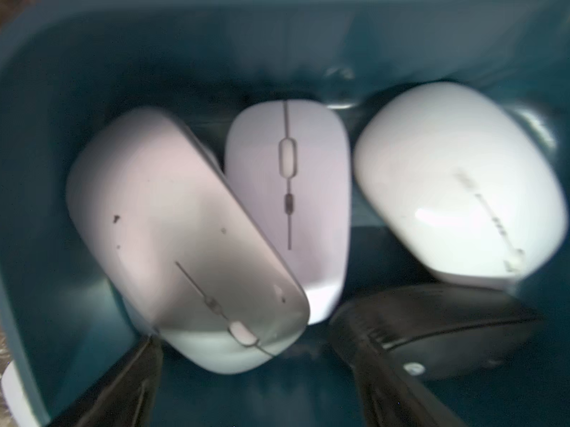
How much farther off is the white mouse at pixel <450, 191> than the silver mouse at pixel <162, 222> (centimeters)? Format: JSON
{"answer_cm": 3}
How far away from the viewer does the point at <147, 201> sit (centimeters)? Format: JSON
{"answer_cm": 7}
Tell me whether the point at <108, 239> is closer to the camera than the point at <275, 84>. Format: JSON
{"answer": true}
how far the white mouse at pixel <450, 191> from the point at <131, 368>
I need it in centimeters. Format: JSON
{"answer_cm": 13}
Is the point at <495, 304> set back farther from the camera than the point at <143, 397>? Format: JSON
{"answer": true}
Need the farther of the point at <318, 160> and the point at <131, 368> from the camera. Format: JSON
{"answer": "point at <318, 160>"}
